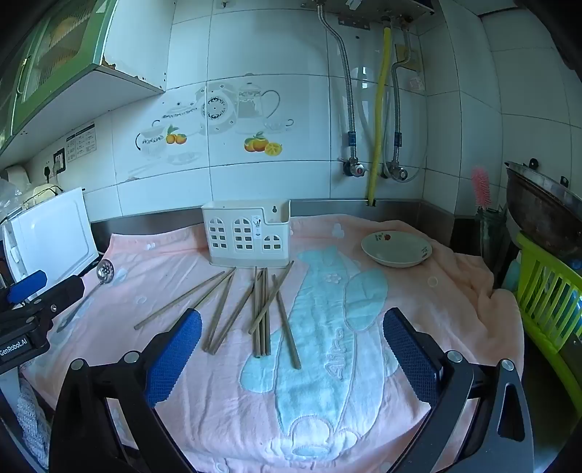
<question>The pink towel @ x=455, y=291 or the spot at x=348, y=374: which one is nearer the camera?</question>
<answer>That's the spot at x=348, y=374.</answer>
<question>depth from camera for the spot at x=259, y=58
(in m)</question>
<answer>The depth is 0.435 m.</answer>
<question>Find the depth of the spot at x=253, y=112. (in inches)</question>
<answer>About 19.8 in from the camera.</answer>
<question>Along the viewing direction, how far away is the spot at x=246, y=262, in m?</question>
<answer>It's roughly 0.500 m from the lens.</answer>
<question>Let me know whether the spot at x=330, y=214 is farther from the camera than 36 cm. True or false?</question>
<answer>True.</answer>
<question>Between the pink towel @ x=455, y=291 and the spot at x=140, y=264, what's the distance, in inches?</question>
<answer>Somewhere around 29.6 in.</answer>
